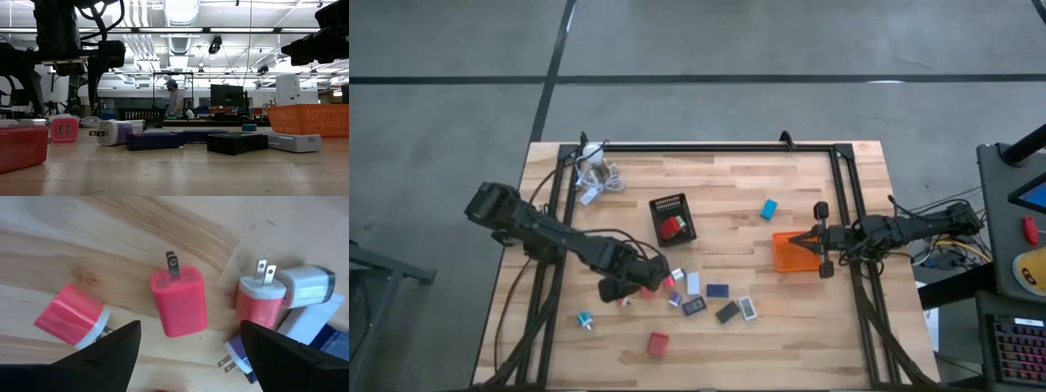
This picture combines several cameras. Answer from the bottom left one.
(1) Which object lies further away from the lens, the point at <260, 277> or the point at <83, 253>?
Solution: point at <260, 277>
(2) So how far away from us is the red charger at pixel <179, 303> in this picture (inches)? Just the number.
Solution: 4.3
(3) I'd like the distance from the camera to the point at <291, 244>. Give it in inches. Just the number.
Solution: 5.5
